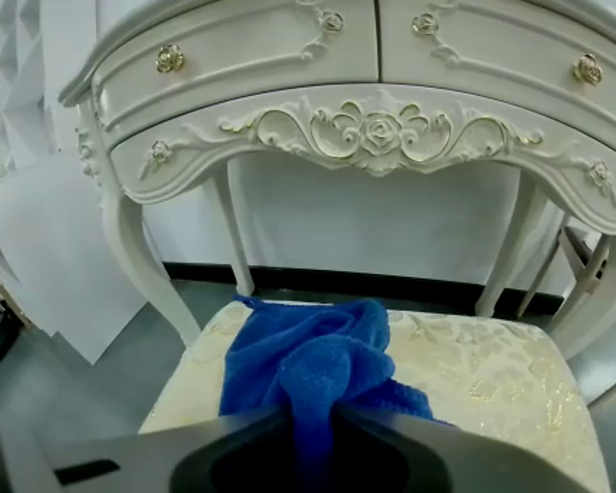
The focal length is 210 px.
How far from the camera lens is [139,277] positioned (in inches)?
14.95

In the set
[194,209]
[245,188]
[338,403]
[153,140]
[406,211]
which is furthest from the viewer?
[194,209]

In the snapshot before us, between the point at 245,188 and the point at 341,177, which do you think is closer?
the point at 341,177

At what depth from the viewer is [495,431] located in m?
0.066

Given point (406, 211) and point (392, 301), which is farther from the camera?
point (392, 301)

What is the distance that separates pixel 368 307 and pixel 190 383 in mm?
131

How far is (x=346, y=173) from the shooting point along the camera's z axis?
63.5 centimetres

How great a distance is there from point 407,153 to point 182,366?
0.883ft

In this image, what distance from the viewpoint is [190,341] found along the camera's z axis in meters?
0.504

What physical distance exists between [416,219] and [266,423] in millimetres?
691

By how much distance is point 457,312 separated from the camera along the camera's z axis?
675mm

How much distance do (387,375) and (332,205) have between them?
0.629 m

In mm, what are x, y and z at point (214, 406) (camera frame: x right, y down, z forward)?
(-59, 93, 99)

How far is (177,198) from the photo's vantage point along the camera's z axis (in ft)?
2.679

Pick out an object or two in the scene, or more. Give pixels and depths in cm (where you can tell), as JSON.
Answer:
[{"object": "white board", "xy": [55, 269]}, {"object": "seat", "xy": [496, 383], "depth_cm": 9.2}, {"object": "cloth", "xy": [312, 352], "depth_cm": 9.5}]

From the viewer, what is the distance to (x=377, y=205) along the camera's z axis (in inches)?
25.71

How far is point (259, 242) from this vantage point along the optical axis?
822 millimetres

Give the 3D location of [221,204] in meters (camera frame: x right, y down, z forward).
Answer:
(-0.267, -0.137, 0.651)
